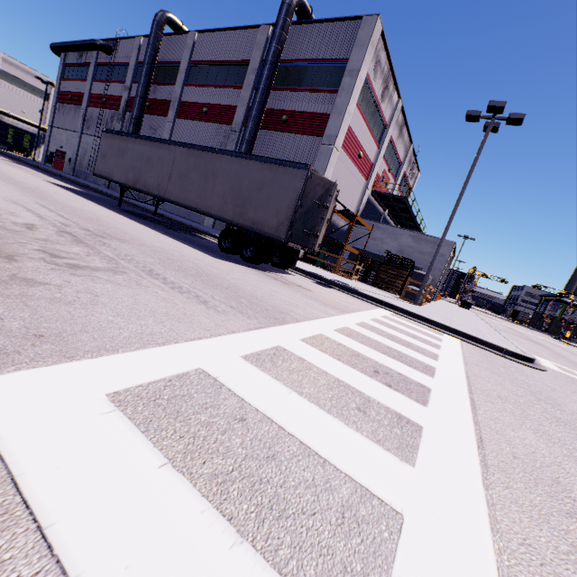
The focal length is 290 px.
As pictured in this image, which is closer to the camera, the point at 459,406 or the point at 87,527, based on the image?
the point at 87,527

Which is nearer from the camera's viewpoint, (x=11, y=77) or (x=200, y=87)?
(x=200, y=87)

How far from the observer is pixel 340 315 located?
719cm

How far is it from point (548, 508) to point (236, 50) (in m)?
28.9

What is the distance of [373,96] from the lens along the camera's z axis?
20297 mm

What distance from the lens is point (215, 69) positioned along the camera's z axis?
23.4m

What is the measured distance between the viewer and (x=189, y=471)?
1576 mm

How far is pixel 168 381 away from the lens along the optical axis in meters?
2.29

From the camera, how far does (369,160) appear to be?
23.5 meters

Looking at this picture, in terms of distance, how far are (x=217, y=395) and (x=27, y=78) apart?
255 feet

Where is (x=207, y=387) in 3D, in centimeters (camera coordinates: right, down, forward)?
(-67, 82, 239)

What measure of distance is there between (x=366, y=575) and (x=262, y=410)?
119 centimetres

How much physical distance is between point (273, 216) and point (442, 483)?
377 inches

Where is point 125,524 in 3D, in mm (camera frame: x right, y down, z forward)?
(-695, 1007, 1232)

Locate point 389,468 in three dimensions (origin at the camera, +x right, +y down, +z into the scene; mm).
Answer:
(761, 1350, 2166)

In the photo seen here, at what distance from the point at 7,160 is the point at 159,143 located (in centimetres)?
1909

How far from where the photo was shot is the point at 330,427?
242 cm

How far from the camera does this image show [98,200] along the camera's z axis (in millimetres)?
16062

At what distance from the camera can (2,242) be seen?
162 inches

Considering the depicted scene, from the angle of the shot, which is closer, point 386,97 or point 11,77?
point 386,97

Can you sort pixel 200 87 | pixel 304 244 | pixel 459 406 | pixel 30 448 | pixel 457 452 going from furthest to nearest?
pixel 200 87, pixel 304 244, pixel 459 406, pixel 457 452, pixel 30 448

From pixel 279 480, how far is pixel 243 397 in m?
0.81

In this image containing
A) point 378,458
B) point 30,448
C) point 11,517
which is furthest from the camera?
point 378,458
